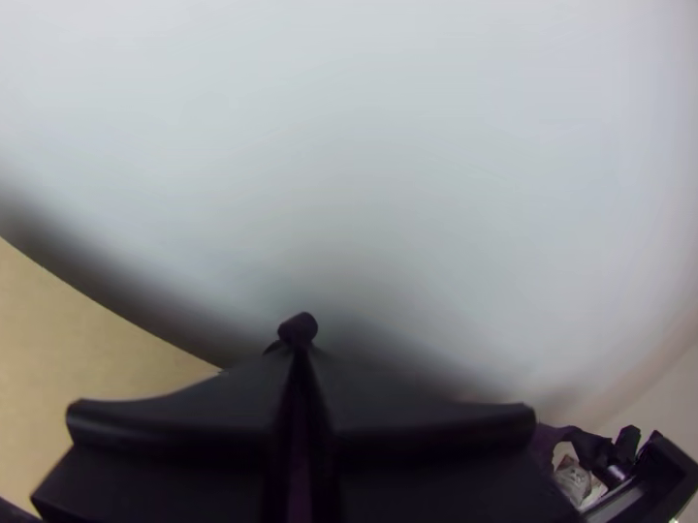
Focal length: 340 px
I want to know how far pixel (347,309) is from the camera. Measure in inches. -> About 15.3 in
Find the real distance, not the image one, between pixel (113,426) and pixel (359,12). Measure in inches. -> About 11.4 in
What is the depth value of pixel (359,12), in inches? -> About 8.4 in
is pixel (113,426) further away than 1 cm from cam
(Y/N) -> Y
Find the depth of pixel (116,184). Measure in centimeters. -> About 25.4 cm
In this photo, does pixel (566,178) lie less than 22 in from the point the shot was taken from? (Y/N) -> Y
